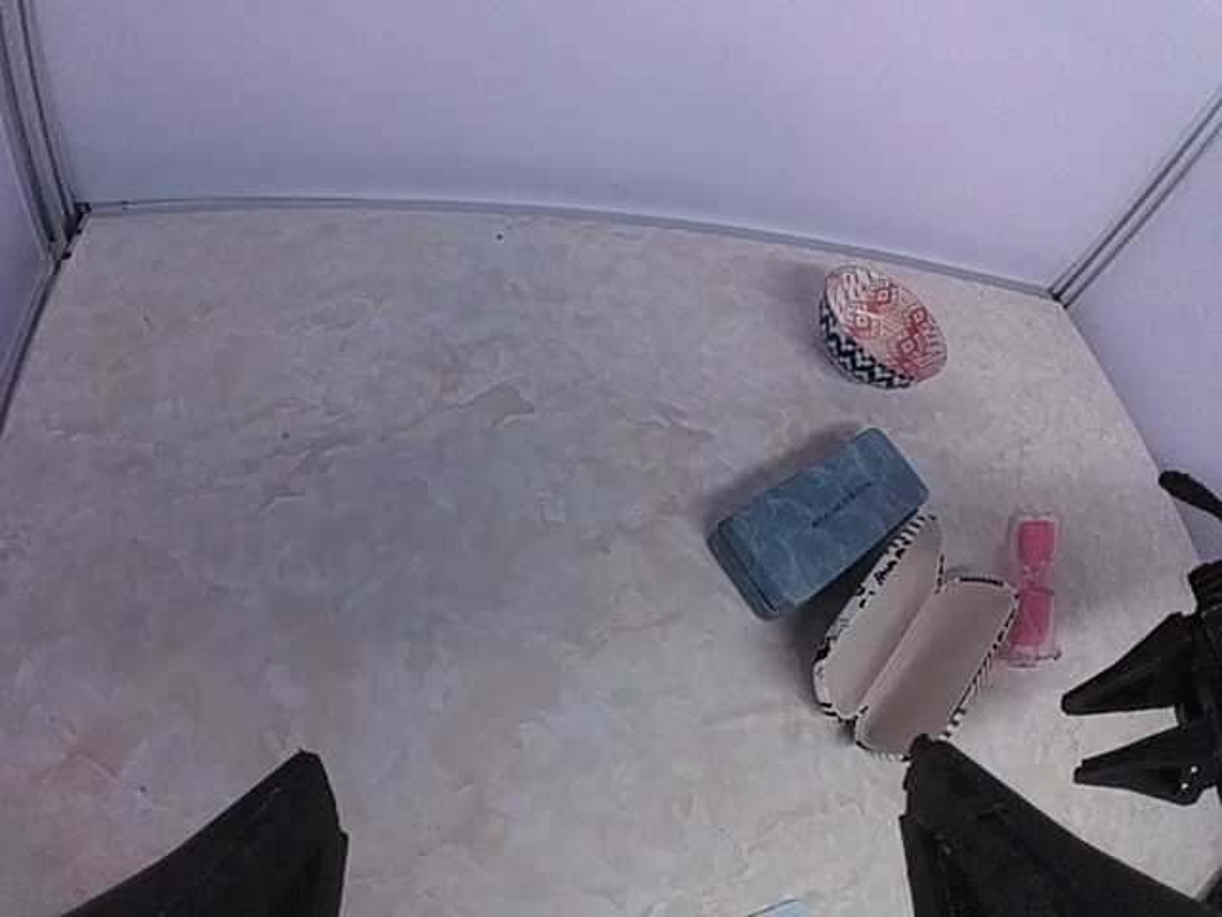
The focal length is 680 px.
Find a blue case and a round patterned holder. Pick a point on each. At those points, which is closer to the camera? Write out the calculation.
Blue case: at (783, 549), depth ≈ 37.5 cm
Round patterned holder: at (881, 333), depth ≈ 54.8 cm
Comparison: 37.5 < 54.8
Answer: blue case
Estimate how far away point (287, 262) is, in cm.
42.9
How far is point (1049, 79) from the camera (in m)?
0.501
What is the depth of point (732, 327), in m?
0.519
